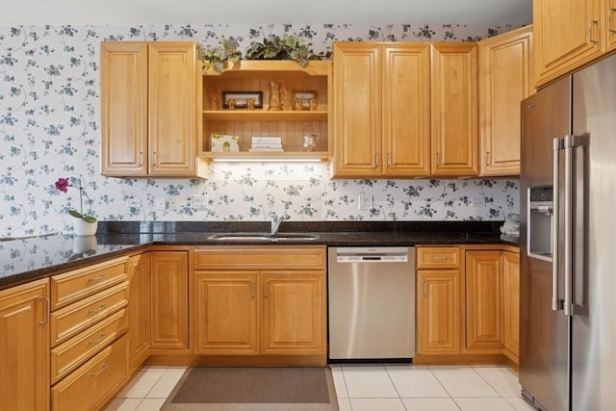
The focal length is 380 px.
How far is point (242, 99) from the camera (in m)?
3.092
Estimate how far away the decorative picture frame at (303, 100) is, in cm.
306.2
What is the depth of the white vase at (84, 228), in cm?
274.8
